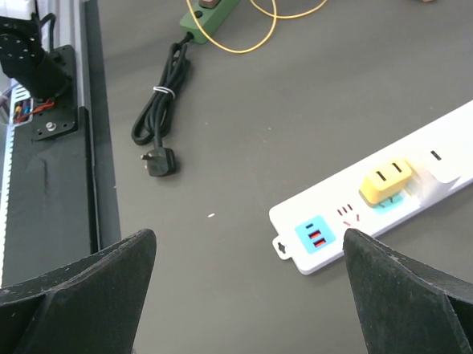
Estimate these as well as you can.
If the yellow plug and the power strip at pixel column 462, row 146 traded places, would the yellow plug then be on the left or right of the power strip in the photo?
Right.

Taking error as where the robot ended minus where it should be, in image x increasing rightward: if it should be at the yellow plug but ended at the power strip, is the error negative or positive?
Positive.

